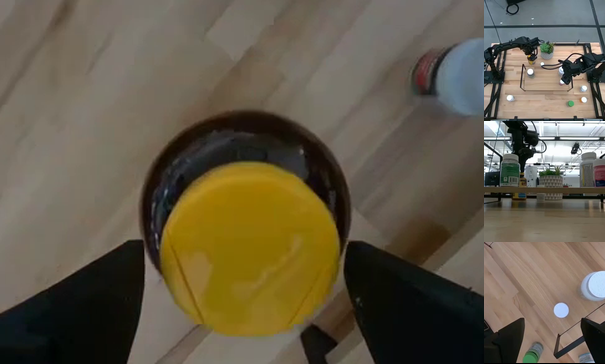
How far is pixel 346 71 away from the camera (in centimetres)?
22.5

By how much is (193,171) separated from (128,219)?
13.4 centimetres

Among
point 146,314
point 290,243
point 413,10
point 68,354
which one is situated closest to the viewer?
point 68,354

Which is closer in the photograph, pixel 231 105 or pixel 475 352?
pixel 475 352

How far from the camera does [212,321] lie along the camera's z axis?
103 mm

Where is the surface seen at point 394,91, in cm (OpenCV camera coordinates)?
(8.4, -5.0, 22.9)

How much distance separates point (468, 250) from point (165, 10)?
7.74 inches

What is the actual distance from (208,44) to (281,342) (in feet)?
0.615

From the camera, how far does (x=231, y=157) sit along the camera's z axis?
4.63 inches

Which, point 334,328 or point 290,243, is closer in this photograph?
point 290,243

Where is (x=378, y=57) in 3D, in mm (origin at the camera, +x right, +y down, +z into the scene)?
(74, -67, 225)

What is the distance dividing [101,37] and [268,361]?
222 millimetres

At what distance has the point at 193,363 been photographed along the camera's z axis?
0.855ft

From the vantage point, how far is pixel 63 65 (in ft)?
0.715

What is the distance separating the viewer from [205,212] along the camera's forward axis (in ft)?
0.320

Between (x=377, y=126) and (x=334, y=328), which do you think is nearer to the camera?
(x=377, y=126)

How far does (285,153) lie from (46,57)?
166 mm

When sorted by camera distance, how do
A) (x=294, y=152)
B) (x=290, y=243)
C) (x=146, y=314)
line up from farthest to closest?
(x=146, y=314) → (x=294, y=152) → (x=290, y=243)

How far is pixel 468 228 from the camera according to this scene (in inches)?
8.19

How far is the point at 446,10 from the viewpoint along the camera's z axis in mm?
221

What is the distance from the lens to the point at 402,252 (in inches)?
9.79

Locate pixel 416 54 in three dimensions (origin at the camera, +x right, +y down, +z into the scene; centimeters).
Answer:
(9.4, -6.9, 22.5)

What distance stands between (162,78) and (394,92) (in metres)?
0.129
